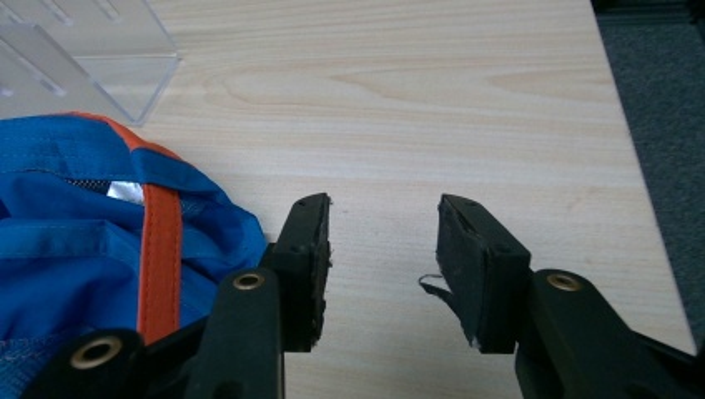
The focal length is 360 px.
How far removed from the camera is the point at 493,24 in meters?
0.21

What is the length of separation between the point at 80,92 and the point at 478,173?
20.9 centimetres

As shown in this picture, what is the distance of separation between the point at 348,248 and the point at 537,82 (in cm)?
12.7

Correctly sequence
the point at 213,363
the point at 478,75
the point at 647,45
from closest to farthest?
1. the point at 213,363
2. the point at 478,75
3. the point at 647,45

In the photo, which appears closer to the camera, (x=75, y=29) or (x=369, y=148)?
(x=369, y=148)

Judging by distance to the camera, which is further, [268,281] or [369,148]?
[369,148]

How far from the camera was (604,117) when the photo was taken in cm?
16.4

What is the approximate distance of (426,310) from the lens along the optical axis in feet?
0.44

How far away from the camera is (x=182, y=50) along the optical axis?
24.8cm

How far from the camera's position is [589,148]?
0.16 m

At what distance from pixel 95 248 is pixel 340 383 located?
0.12 metres

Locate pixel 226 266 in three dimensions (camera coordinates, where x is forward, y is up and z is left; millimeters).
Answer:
(157, -29, 54)

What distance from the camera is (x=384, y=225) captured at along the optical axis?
156mm

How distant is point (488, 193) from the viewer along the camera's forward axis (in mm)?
155

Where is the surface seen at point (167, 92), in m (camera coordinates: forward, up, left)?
(0.227, 0.069, 0.116)

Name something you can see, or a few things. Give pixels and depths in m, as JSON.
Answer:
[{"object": "cap", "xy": [82, 225], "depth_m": 0.148}]

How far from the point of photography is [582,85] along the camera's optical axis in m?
0.17

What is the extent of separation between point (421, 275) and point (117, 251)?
129 mm
